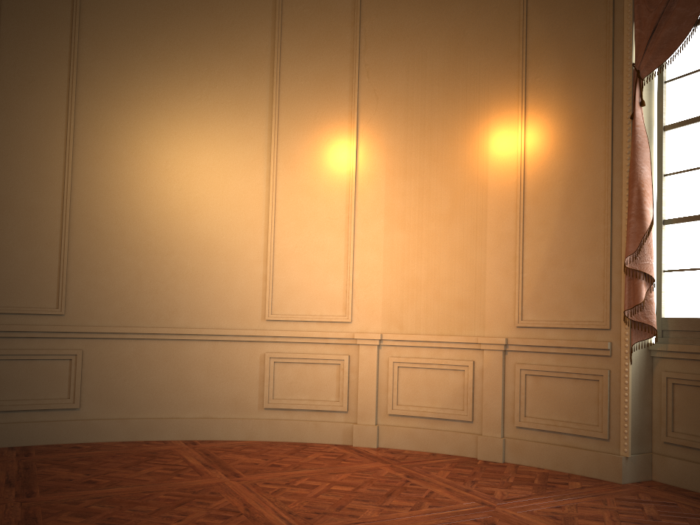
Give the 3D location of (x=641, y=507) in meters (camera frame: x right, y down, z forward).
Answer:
(1.59, 1.34, 3.43)

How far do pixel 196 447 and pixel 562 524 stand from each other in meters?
2.84

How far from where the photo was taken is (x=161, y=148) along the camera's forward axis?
5.41 meters

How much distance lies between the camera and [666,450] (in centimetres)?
402

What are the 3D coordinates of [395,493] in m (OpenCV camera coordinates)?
(0.26, 1.32, 3.67)

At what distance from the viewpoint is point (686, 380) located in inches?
154

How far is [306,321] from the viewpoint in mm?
5311

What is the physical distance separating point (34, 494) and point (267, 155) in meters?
3.02

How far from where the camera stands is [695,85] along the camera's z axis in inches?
159

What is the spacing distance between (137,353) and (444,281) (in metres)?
2.48

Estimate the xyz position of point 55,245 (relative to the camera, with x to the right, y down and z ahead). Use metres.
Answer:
(-2.23, -0.13, 5.12)

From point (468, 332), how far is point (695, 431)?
5.44 ft

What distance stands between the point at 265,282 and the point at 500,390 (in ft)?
6.79

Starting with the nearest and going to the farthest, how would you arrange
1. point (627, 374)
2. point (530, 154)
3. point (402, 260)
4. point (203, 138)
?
point (627, 374) → point (530, 154) → point (402, 260) → point (203, 138)

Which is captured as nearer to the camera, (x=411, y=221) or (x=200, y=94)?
(x=411, y=221)

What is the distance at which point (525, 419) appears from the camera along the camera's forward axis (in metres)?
4.50

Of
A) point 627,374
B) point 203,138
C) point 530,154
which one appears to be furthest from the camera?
point 203,138

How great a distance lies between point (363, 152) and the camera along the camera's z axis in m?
5.34

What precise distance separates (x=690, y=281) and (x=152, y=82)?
4.29m

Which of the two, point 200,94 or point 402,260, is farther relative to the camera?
point 200,94

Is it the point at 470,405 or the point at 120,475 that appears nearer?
the point at 120,475

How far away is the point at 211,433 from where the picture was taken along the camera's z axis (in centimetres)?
523

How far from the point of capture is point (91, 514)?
3236mm
